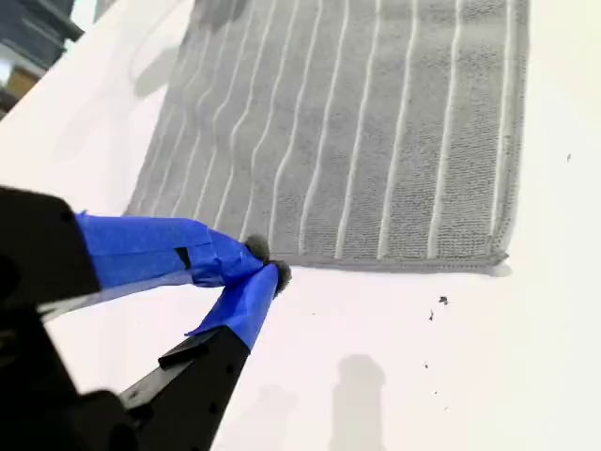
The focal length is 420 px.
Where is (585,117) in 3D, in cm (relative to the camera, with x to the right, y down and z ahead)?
(11.1, -4.2, 16.7)

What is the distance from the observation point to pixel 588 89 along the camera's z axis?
17.1cm

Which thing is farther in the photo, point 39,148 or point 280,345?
point 39,148

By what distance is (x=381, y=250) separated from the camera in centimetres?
19.5

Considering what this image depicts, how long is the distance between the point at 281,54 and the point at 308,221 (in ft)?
0.430

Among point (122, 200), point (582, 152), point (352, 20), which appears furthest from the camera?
point (122, 200)

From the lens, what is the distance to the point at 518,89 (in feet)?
0.610

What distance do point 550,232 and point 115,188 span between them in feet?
1.076

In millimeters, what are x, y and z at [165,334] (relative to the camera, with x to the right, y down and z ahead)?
(-84, 67, 258)

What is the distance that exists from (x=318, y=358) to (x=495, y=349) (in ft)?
0.250

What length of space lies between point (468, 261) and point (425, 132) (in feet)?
0.221

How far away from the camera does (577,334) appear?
147mm

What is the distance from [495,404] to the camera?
15.4 cm

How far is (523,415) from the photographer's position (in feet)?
0.486

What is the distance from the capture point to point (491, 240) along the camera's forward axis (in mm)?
171

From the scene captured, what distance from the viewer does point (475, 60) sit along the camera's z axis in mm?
203

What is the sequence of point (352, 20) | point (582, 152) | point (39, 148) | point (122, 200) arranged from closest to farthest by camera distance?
point (582, 152)
point (352, 20)
point (122, 200)
point (39, 148)

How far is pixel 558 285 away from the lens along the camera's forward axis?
0.506ft

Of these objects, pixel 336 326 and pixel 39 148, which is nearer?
pixel 336 326

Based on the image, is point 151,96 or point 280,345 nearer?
point 280,345

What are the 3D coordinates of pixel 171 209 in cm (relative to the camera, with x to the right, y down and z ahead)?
(-9.6, -1.1, 30.8)

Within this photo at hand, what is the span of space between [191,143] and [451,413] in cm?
25.1

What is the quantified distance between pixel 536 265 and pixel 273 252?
0.127m
